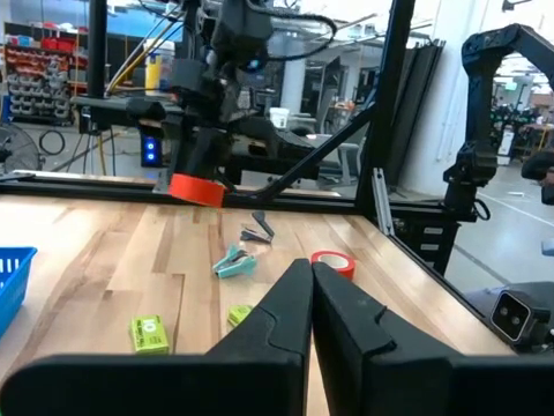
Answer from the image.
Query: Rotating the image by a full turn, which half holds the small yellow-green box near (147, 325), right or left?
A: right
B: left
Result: B
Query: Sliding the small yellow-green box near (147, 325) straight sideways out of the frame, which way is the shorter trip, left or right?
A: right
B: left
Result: B
